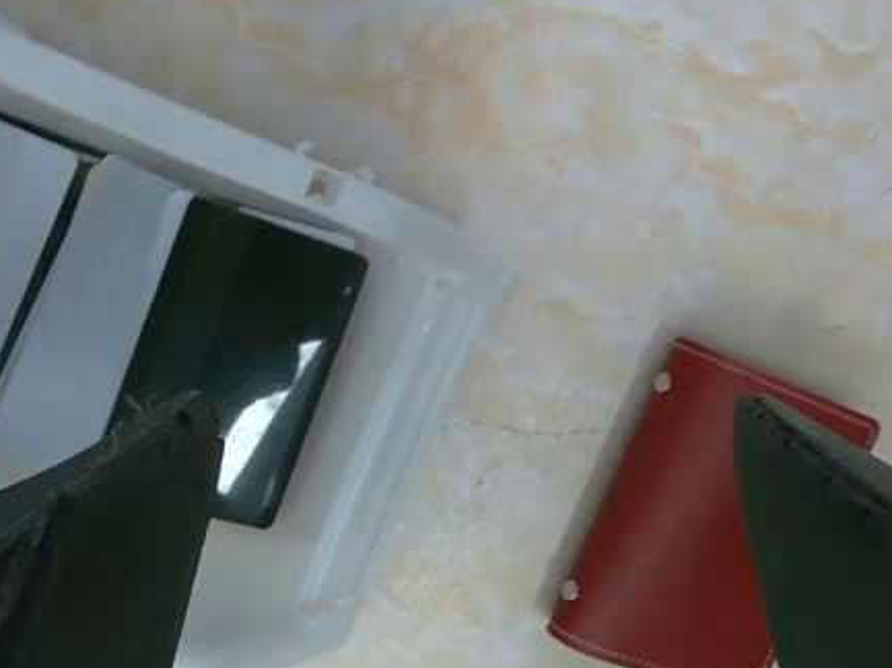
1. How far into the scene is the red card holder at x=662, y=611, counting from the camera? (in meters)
approx. 0.288 m
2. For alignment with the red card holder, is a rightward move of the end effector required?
yes
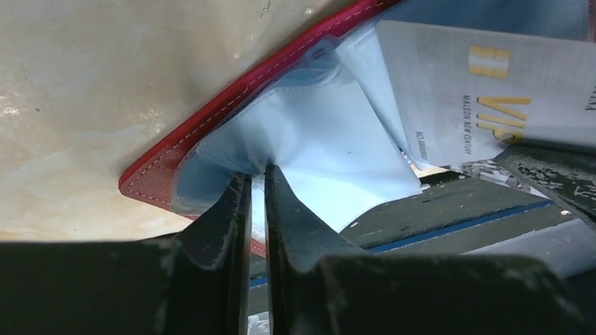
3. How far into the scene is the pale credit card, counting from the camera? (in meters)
approx. 0.104 m
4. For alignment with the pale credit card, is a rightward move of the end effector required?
yes
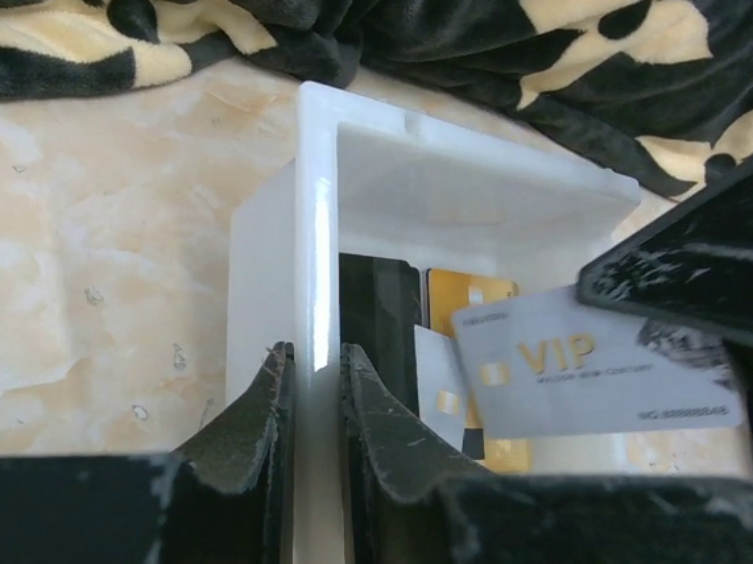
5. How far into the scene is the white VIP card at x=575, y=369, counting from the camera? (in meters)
approx. 0.195 m
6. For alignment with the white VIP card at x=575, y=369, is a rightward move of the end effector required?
yes
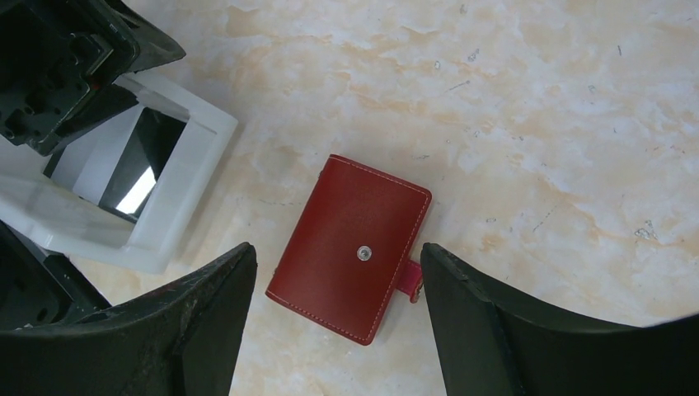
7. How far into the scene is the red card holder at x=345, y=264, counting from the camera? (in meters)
approx. 0.226 m
